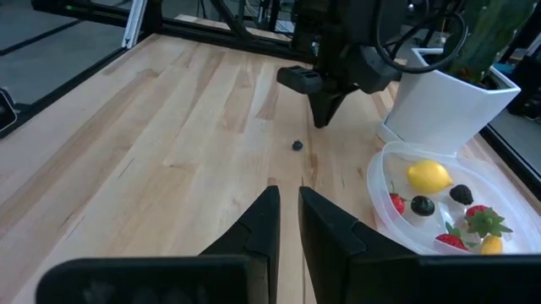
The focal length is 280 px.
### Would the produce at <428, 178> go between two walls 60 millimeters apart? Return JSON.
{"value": true}

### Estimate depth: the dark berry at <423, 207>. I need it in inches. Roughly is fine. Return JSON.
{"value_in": 13}

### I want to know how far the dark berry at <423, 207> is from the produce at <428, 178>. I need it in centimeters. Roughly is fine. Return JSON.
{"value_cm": 5}

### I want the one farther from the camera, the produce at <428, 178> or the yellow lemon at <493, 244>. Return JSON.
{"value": "produce"}

